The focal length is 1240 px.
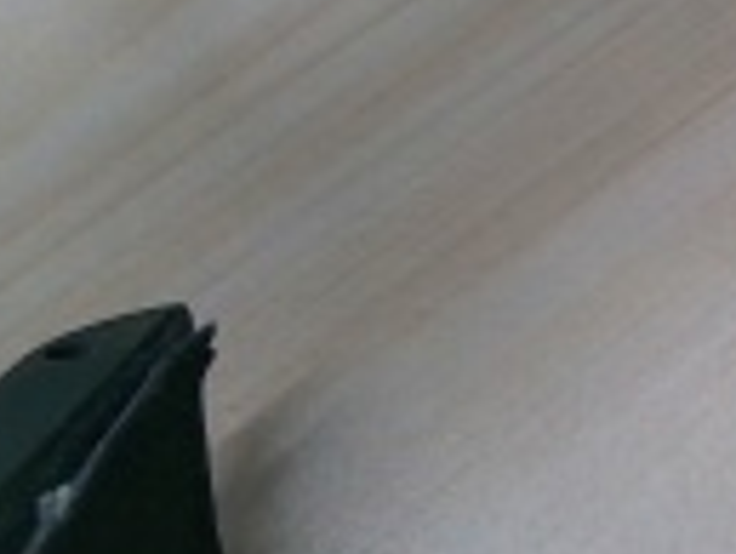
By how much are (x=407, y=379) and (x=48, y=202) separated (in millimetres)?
40

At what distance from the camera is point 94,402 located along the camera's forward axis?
8.0cm

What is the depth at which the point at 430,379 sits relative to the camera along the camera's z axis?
112 mm

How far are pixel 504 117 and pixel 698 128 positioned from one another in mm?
19

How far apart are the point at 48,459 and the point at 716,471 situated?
0.056 meters

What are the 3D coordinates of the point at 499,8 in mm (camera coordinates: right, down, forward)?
(14, -28, 131)

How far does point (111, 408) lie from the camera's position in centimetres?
8.2

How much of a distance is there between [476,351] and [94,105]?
48mm

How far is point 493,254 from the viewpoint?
0.117 metres

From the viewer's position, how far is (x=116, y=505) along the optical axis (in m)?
0.079

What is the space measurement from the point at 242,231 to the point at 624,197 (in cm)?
3.7

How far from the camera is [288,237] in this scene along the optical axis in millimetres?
121

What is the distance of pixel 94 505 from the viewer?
77 millimetres

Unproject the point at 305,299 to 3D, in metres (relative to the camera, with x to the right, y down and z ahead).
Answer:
(-0.005, 0.002, 0.117)

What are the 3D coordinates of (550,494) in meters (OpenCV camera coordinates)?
(0.016, 0.019, 0.105)

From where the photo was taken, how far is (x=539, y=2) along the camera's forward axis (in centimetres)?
13.1

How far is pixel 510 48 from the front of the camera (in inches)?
5.05

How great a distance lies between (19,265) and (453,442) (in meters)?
0.045
